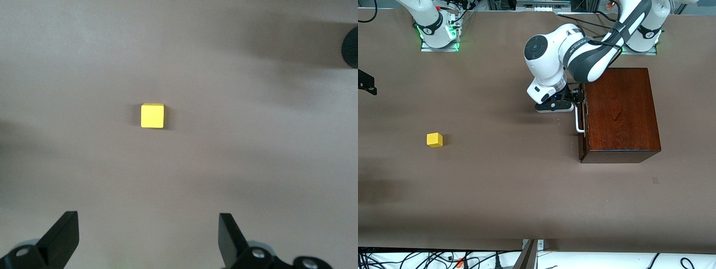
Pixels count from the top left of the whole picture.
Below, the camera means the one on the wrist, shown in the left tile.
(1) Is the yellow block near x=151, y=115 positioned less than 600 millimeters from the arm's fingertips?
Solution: yes
